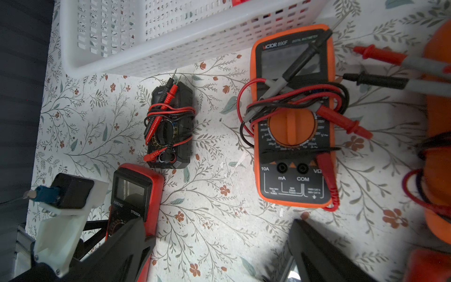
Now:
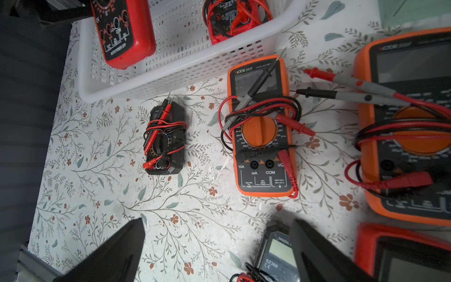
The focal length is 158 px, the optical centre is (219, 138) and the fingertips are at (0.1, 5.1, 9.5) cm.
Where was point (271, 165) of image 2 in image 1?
[305, 171]
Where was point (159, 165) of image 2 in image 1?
[163, 158]
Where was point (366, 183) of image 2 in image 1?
[439, 207]
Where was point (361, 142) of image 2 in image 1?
[430, 150]
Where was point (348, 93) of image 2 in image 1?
[424, 82]
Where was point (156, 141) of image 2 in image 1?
[159, 129]
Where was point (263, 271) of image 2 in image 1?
out of view
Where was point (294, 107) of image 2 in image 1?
[342, 97]
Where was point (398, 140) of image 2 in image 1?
out of view
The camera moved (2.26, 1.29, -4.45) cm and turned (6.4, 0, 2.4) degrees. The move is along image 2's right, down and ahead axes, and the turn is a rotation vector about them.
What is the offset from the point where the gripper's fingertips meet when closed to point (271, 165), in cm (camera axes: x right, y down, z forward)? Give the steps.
In image 1: (305, 171)
Lens distortion: small
Corrected for the turn = (305, 171) rotated by (-6.4, 0, -2.4) degrees = (309, 186)
Parallax in x = 309 - 271 = 38 px
Pixels from centre = 309 - 219 = 90 px
Depth = (focal length * move right - pixels from centre * move ahead) / parallax = (158 * 2.26 - 90 * (-4.45)) / 38 = (357.08 - (-400.5)) / 38 = 757.58 / 38 = 19.9 cm
Right of the camera ~ 6.7 cm
Down from the camera ~ 3.2 cm
From the fingertips = (right, down, depth) - fingertips = (6.7, 3.2, 19.9) - (0.1, 5.1, 9.5) = (6.6, -1.9, 10.4) cm
Is that point where the fingertips would close? no
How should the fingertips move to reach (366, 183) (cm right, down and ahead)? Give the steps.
In image 1: (439, 207)
Lens distortion: small
Corrected for the turn = (439, 207) rotated by (-6.4, 0, -2.4) degrees = (454, 219)
Parallax in x = 454 - 366 = 88 px
Pixels from centre = 454 - 219 = 235 px
Depth = (focal length * move right - pixels from centre * move ahead) / parallax = (158 * 2.26 - 235 * (-4.45)) / 88 = (357.08 - (-1045.75)) / 88 = 1402.83 / 88 = 15.9 cm
Right of the camera ~ 14.8 cm
Down from the camera ~ 4.3 cm
From the fingertips = (right, down, depth) - fingertips = (14.8, 4.3, 15.9) - (0.1, 5.1, 9.5) = (14.7, -0.8, 6.4) cm
Is that point where the fingertips would close? no
